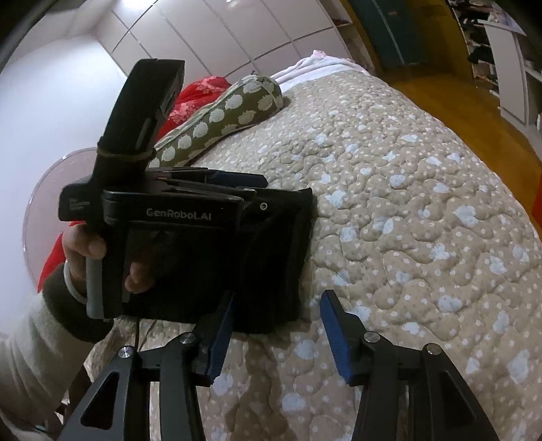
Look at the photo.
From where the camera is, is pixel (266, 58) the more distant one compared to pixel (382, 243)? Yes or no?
Yes.

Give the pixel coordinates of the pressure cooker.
Pressure cooker not visible.

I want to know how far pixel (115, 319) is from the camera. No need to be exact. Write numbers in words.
Two hundred thirty millimetres.

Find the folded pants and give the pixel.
(273, 256)

